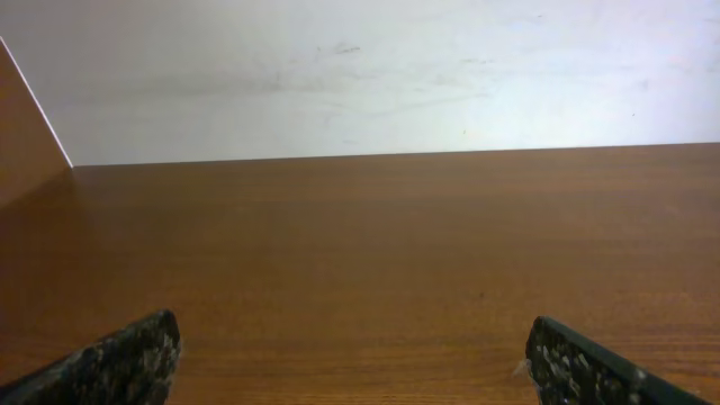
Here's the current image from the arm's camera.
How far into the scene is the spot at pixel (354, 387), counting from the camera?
Depth: 26.3 centimetres.
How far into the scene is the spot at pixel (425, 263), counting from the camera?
Depth: 37.5 centimetres.
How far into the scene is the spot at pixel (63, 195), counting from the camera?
Depth: 56.8 centimetres.
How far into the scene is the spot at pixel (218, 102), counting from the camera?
Depth: 59.2 centimetres.
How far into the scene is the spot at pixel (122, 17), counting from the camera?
Depth: 53.4 centimetres.
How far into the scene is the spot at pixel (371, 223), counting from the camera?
Depth: 44.5 centimetres.
